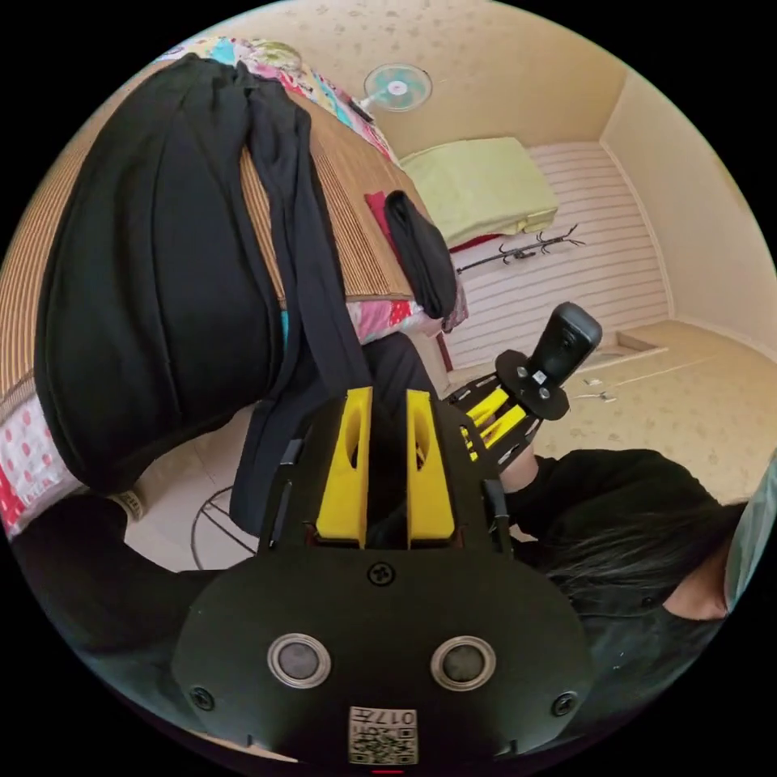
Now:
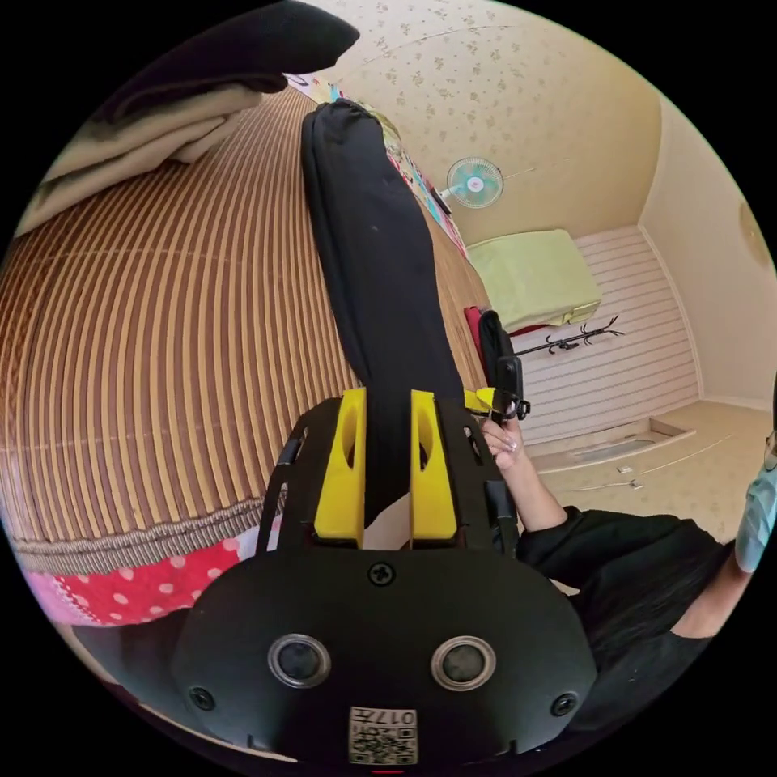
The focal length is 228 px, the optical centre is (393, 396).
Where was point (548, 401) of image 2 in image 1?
[505, 315]
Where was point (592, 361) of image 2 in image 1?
[552, 271]
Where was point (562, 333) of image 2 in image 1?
[517, 242]
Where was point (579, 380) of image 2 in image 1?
[537, 291]
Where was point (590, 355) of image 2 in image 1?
[549, 265]
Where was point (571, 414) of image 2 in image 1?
[531, 327]
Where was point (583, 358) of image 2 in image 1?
[541, 268]
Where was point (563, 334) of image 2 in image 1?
[518, 244]
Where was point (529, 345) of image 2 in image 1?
[481, 255]
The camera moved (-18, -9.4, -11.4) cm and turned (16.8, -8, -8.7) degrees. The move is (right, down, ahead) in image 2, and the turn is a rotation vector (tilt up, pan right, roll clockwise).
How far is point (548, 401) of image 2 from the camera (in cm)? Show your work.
Same point in image 1: (505, 315)
Lens distortion: too large to triangulate
Depth ~ 258.1 cm
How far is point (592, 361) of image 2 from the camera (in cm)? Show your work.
Same point in image 1: (552, 271)
Lens distortion: too large to triangulate
Depth ~ 217.5 cm
